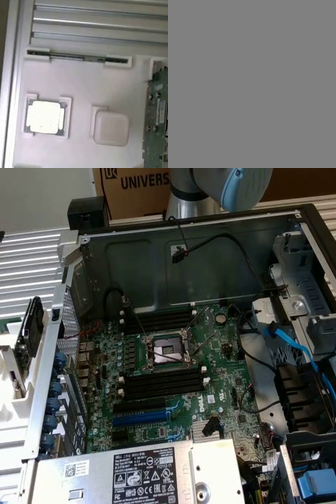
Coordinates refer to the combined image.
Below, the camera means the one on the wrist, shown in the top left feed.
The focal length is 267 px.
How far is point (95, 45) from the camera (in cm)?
38.3
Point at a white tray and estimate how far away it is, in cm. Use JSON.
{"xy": [75, 94], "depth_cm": 37.1}
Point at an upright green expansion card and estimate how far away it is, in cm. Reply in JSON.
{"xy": [160, 131], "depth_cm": 30.3}
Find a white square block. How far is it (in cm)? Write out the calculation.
Pixel: (110, 128)
Endpoints: (94, 126), (128, 131)
Apparent size = √((128 − 94)² + (131 − 126)²) = 34 px
Actual size ≈ 2.9 cm
Depth = focal length × actual size / apparent size = 267 × 2.9 / 34 = 22.8 cm
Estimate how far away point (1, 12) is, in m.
1.260
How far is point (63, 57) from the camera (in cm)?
36.0
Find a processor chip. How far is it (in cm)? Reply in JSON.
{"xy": [44, 116], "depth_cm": 35.9}
